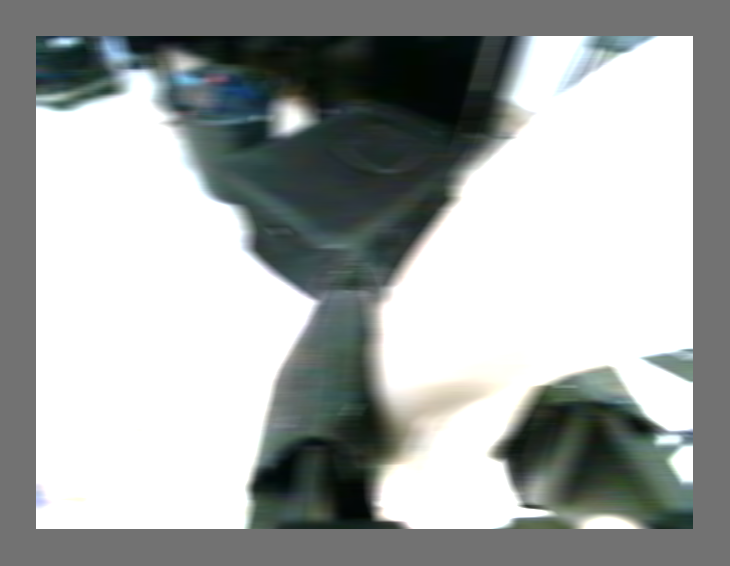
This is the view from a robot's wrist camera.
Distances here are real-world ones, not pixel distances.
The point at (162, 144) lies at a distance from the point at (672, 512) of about 58.0 inches.
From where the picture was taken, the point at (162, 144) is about 51.2 inches away.
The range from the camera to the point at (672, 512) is 3.6 inches.
